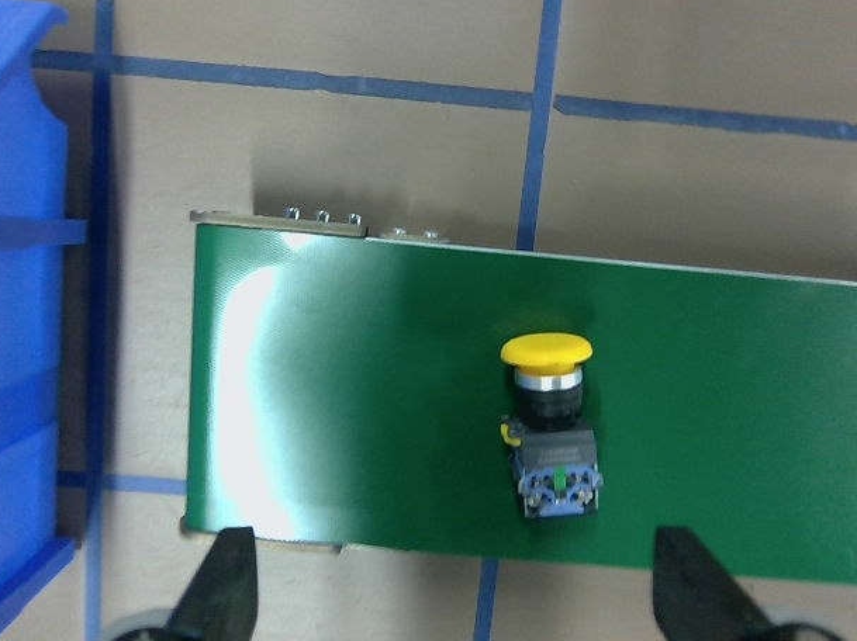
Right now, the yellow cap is 15 cm from the gripper tips.
